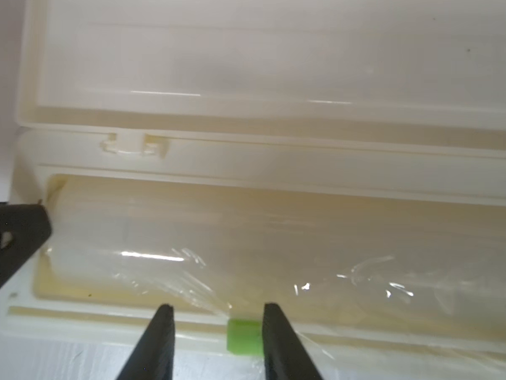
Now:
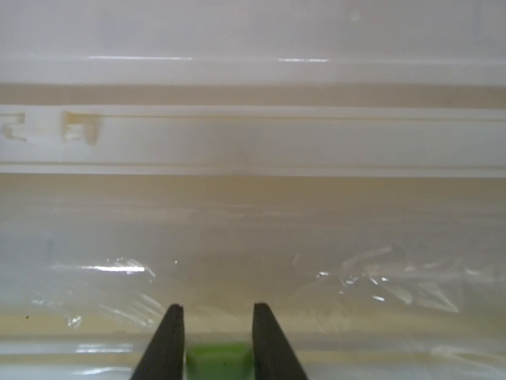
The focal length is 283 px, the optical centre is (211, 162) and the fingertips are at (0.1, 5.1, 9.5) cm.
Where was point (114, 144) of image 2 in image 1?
[177, 159]
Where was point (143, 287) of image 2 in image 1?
[195, 272]
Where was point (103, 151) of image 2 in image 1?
[170, 165]
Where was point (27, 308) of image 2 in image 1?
[106, 280]
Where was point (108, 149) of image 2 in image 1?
[173, 162]
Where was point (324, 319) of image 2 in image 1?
[337, 311]
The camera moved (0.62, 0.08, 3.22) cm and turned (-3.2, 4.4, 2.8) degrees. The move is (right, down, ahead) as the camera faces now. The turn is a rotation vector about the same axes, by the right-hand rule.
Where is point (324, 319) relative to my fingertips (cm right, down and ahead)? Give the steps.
In image 1: (337, 311)
Lens distortion: small
With the camera's turn undone = (337, 311) rotated by (3.2, -4.4, -2.8) degrees = (315, 282)
Shift in y = 282 − 319 = -37 px
Pixels from centre = 282 − 162 = 120 px
Depth = (focal length × move down − pixels from centre × move ahead) ÷ shift = (283 × 0.08 − 120 × 3.22) ÷ (-37) = (22.64 − 386.4) ÷ (-37) = -363.76 ÷ (-37) = 9.8 cm
Right of the camera ≈ 3.9 cm
Down from the camera ≈ 5.1 cm
From the fingertips = (right, down, depth) − fingertips = (3.9, 5.1, 9.8) − (0.1, 5.1, 9.5) = (3.8, 0.0, 0.3) cm
Would the fingertips close on that exact spot? maybe
